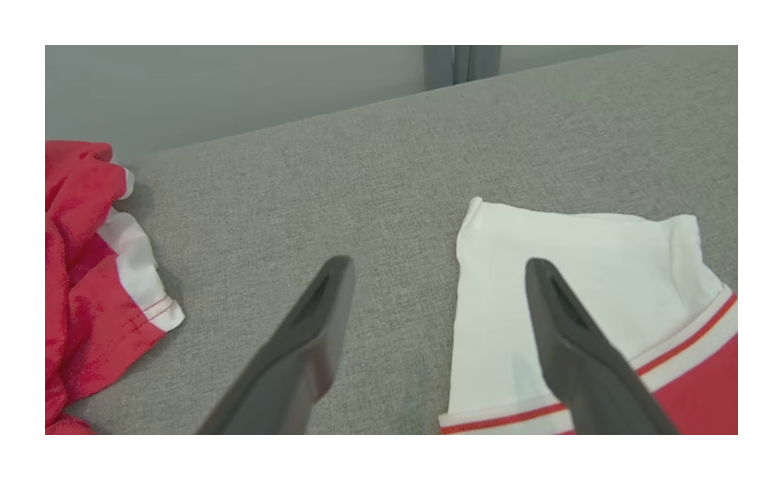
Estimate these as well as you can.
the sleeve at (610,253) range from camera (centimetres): 21.8
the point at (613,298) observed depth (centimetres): 20.6
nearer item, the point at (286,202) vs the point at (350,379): point at (350,379)
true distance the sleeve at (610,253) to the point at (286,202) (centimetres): 18.8
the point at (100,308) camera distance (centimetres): 22.0
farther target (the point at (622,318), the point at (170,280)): point at (170,280)
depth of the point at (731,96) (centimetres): 27.6
